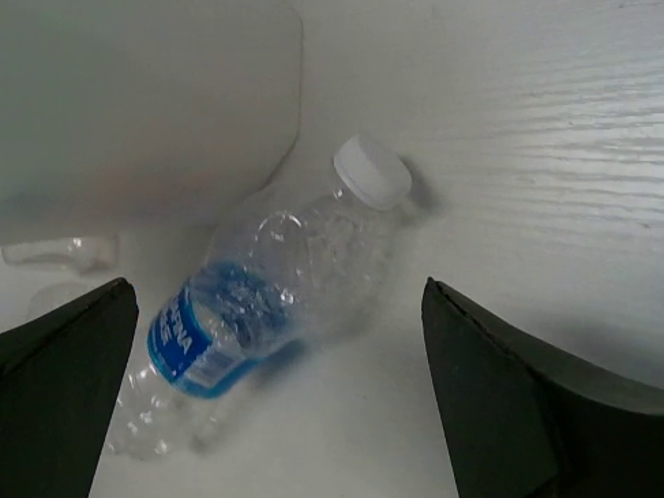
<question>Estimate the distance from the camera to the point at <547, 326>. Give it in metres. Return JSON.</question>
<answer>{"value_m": 0.206}</answer>
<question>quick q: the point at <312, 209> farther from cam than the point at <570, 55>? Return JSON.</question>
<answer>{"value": true}</answer>
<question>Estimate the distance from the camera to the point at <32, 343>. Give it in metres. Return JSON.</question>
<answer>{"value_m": 0.094}</answer>
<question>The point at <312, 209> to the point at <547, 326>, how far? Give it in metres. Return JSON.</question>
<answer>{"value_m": 0.109}</answer>
